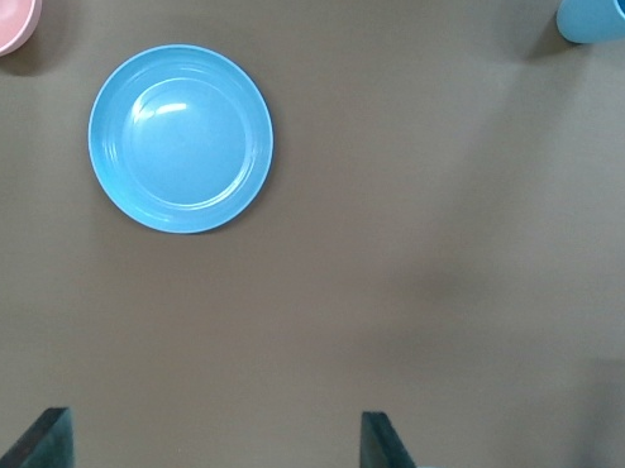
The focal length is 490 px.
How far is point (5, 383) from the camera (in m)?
0.602
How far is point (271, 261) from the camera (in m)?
0.568
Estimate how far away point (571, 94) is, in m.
0.529
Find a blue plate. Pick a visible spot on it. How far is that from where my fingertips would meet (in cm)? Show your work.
Where the fingertips would meet: at (221, 423), depth ~ 16.4 cm
Blue plate: at (181, 139), depth ~ 54.2 cm
Forward = object depth - fingertip depth = 54.2 - 16.4 = 37.8 cm
Right of the fingertips ~ -6.9 cm
Down from the fingertips ~ -17.6 cm
Distance = sqrt(forward**2 + right**2 + down**2) = sqrt(37.8**2 + (-6.9)**2 + (-17.6)**2) = 42.3 cm
